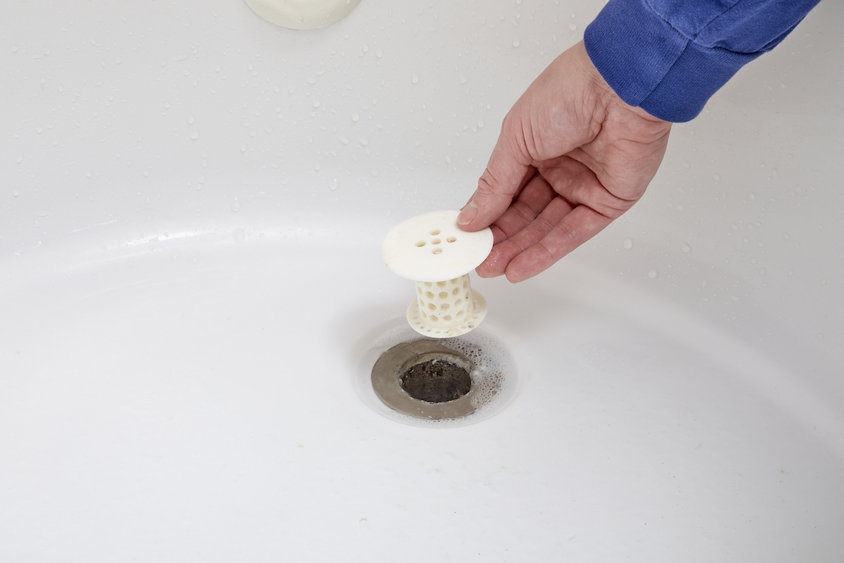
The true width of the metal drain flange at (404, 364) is 62 mm.
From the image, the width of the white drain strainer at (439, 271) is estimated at 64 mm.
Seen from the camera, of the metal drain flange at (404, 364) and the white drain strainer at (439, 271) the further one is the metal drain flange.
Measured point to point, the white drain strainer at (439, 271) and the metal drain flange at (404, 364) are 106 mm apart.
